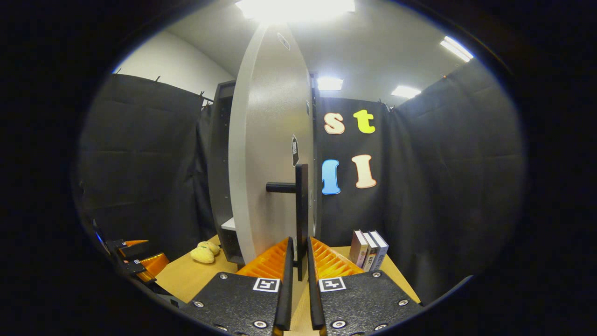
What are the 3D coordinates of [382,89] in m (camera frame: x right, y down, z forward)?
(0.584, -0.652, 0.779)

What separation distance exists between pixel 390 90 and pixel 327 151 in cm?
88.7

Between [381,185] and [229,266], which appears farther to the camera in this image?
[381,185]

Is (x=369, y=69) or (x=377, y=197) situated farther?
(x=369, y=69)

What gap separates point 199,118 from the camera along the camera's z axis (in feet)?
1.10

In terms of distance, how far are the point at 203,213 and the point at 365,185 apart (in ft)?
1.50

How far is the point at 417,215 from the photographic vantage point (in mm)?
248

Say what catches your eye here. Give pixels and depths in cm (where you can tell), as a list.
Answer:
- yellow plush toy (204, 252): 18.8 cm
- wooden table (196, 280)

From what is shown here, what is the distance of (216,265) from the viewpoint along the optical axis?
7.67 inches

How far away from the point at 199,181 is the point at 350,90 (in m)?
1.09

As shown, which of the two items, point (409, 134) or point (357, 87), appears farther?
point (357, 87)

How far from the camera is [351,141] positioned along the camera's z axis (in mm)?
397

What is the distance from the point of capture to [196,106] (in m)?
0.32

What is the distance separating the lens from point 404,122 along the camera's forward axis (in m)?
0.31

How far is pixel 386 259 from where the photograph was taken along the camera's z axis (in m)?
0.20

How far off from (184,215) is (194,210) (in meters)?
0.04

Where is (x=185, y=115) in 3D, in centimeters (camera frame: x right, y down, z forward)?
(-31.0, -17.4, 29.3)

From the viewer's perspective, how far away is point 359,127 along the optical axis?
401mm
